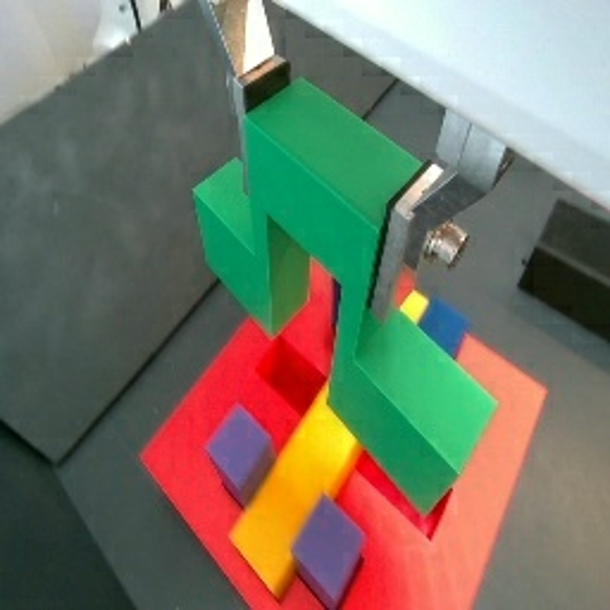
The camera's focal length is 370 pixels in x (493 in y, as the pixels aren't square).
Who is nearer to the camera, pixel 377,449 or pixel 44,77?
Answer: pixel 377,449
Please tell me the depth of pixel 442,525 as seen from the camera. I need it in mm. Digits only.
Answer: 253
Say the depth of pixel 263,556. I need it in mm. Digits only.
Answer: 226
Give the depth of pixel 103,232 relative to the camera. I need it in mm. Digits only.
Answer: 366
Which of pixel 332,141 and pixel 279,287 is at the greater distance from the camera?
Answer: pixel 279,287
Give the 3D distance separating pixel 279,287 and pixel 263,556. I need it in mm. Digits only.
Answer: 125
